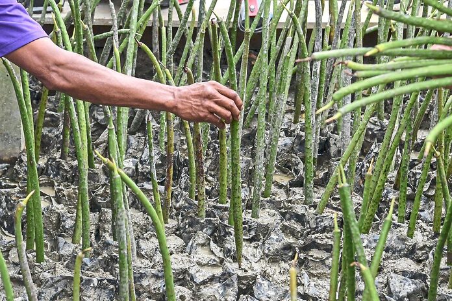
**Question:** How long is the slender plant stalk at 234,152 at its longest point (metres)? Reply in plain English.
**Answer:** 0.52 m end to end.

